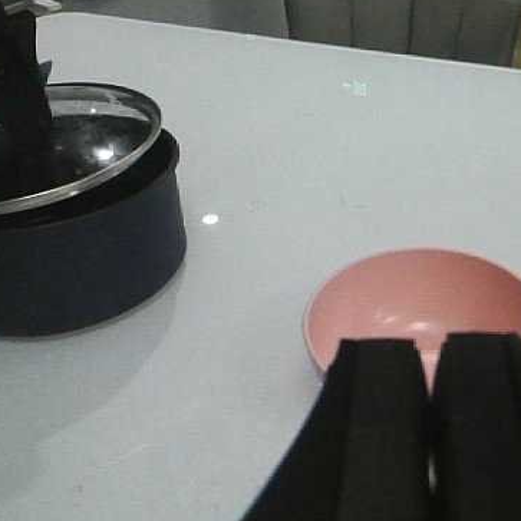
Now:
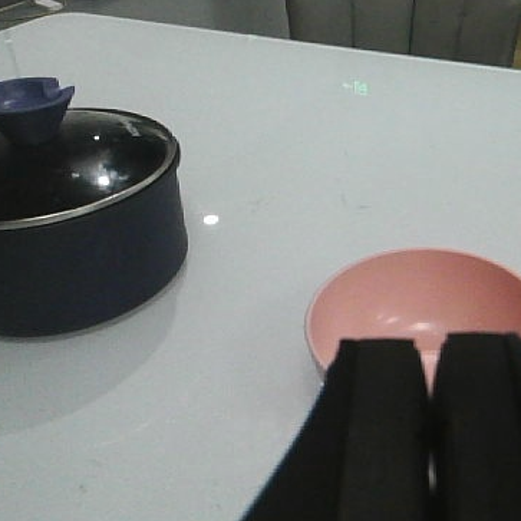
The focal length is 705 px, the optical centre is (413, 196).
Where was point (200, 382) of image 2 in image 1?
[198, 382]
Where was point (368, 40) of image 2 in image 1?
[367, 40]
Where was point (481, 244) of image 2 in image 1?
[480, 244]
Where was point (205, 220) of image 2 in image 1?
[205, 220]
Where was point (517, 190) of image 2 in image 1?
[516, 189]
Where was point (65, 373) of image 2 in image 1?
[63, 374]
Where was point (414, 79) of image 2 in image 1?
[413, 78]
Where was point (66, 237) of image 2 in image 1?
[64, 237]
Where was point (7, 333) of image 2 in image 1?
[5, 334]
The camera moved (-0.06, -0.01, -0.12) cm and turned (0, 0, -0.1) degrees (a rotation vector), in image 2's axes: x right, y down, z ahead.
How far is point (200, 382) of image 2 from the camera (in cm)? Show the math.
Same point in image 1: (198, 382)
Lens distortion: small
Corrected for the turn = (198, 382) rotated by (0, 0, 0.1) degrees = (198, 382)
Shift in x = 198 − 200 = -2 px, too small to triangulate
Depth ≈ 41.9 cm
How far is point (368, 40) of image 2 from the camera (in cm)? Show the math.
Same point in image 1: (367, 40)
Lens distortion: small
Corrected for the turn = (367, 40) rotated by (0, 0, 0.1) degrees = (367, 40)
Shift in x = 367 − 368 = -1 px, too small to triangulate
Depth ≈ 143.7 cm
